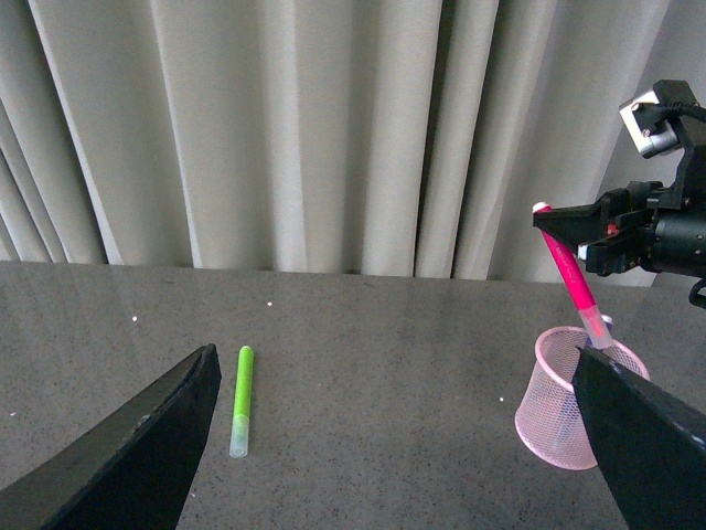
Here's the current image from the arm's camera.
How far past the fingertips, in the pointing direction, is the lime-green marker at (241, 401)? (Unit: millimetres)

231 mm

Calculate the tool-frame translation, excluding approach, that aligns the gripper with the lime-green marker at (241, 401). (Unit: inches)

left by 4.6 in / down by 10.0 in

